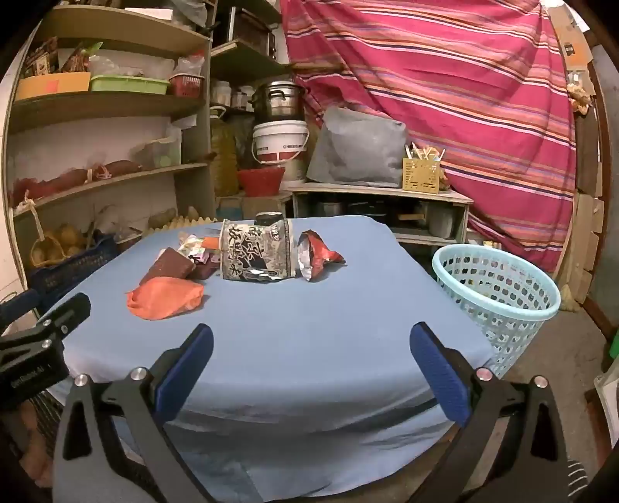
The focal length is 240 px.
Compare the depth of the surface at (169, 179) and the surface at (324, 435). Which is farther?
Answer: the surface at (169, 179)
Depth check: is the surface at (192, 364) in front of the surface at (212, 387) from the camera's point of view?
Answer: yes
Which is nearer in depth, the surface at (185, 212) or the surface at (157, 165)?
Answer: the surface at (157, 165)
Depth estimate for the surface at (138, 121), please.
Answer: 73.3cm
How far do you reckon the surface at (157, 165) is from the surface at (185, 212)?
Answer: 35.4cm
